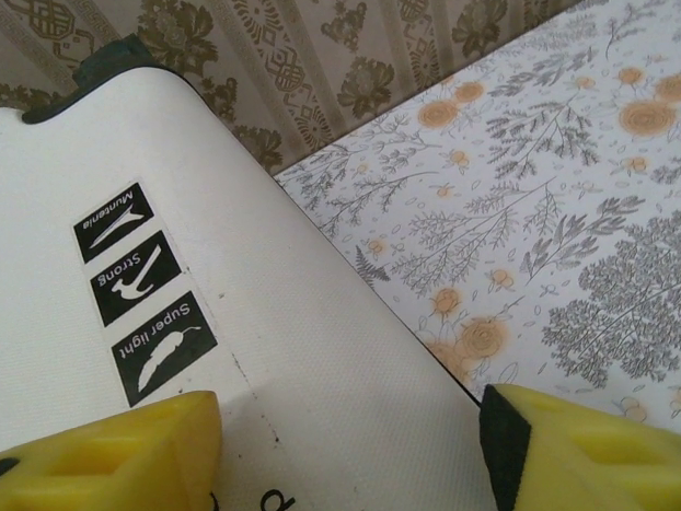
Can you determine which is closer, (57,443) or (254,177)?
(57,443)

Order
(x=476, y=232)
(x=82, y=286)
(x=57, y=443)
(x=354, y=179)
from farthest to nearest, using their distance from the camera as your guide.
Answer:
(x=354, y=179)
(x=476, y=232)
(x=82, y=286)
(x=57, y=443)

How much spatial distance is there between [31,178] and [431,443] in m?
0.176

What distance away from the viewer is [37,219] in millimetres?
153

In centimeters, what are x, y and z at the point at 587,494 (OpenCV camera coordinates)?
(3.3, 3.1, 5.5)

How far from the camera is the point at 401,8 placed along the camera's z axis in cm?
41.1

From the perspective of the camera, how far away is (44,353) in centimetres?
12.1

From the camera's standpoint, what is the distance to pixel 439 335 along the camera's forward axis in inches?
12.46

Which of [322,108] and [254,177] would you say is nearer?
[254,177]

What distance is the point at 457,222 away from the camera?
1.188ft

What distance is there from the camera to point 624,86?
0.379 meters

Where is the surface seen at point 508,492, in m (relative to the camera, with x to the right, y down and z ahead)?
(0.032, 0.046, 0.081)

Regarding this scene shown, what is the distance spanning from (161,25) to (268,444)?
365 mm

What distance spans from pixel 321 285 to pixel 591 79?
16.05 inches

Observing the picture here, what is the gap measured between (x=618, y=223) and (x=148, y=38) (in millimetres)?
401

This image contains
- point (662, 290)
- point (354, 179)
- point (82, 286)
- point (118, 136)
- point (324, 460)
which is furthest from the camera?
point (354, 179)

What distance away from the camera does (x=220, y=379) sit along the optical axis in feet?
0.340

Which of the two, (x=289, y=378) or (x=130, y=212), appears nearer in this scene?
(x=289, y=378)

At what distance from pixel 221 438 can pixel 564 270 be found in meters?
0.290

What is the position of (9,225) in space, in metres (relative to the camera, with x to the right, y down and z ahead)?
(-0.121, -0.011, 0.155)

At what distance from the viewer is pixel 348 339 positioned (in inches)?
4.21

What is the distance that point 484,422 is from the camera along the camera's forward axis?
0.092 metres

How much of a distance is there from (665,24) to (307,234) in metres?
0.470
